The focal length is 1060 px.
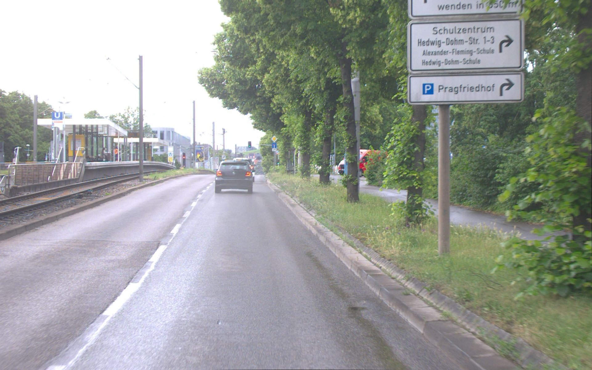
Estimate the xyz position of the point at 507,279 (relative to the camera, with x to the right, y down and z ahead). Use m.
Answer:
(2.39, 1.10, 11.84)

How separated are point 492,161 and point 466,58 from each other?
1636 centimetres

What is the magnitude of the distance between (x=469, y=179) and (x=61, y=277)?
75.7ft

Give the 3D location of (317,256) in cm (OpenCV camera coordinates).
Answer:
(42, 131, 1862)

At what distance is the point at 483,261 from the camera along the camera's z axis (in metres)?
13.8

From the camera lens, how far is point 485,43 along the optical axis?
50.8 feet

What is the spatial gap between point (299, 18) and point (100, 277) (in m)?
19.4

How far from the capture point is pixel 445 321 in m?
10.2

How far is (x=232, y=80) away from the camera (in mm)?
73877

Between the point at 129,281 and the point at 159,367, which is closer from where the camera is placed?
the point at 159,367

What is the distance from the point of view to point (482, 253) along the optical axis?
14736 mm

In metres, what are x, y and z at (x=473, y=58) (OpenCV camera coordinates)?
(2.63, -1.78, 15.48)

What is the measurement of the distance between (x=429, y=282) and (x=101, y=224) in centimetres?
1368

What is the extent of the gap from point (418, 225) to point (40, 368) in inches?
520

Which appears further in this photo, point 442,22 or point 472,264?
point 442,22

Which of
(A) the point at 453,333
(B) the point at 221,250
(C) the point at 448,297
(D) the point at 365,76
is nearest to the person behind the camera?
(A) the point at 453,333

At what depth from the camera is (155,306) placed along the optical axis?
12124 millimetres

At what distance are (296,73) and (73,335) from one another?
4175 centimetres

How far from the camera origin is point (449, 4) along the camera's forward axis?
1561 centimetres

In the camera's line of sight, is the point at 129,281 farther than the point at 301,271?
No

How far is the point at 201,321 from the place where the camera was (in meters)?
11.0

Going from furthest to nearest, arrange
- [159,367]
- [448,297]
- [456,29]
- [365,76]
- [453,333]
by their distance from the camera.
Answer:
[365,76]
[456,29]
[448,297]
[453,333]
[159,367]

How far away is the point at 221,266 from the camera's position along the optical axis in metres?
16.7
